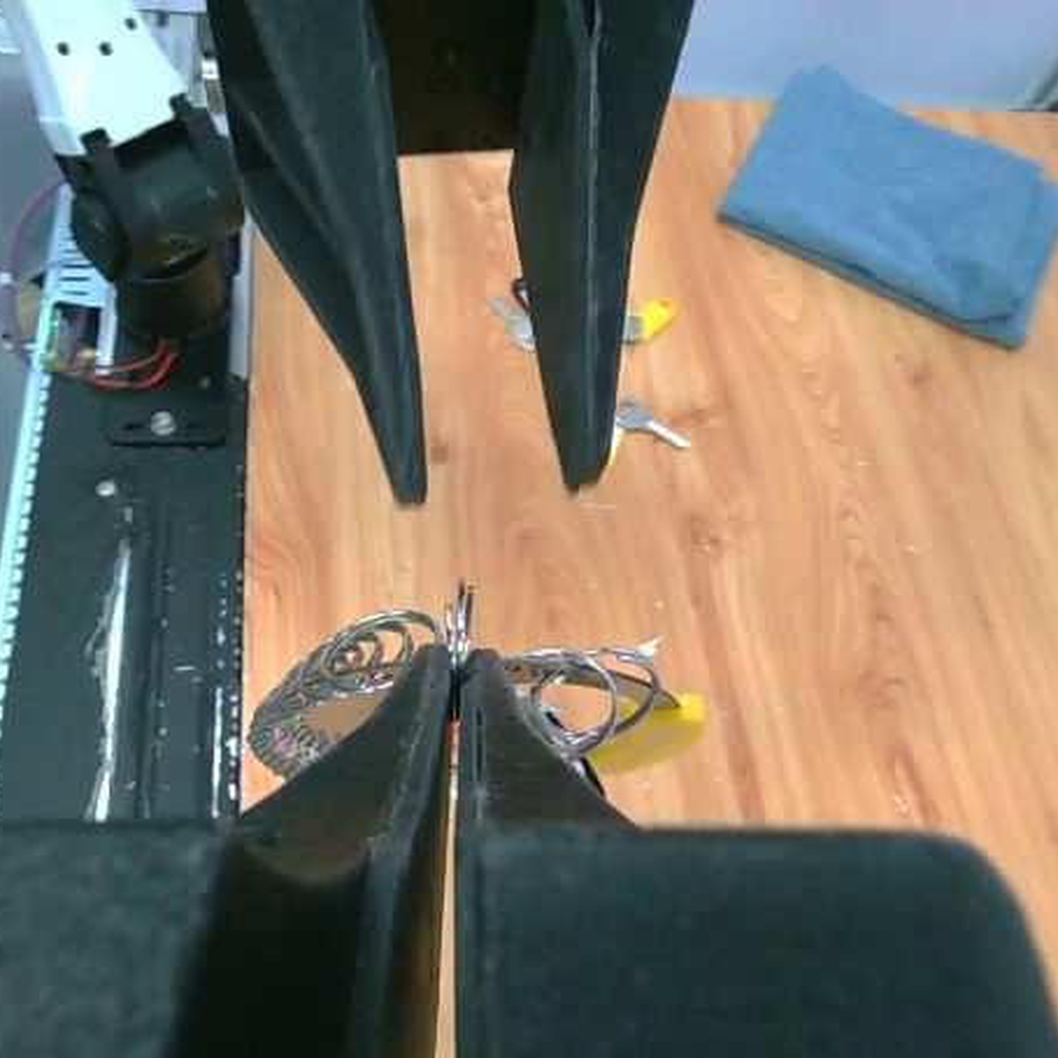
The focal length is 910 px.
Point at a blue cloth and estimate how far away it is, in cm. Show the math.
Location: (947, 222)
Opposite edges: (759, 138), (1045, 268)
Apparent span = sqrt((1045 - 759)**2 + (268 - 138)**2) = 314 px
True span ~ 23.7 cm
Distance = focal length * true span / apparent span = 910 * 23.7 / 314 = 68.7 cm
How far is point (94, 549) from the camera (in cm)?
50.1
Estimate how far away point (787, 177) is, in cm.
69.2
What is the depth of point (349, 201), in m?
0.134
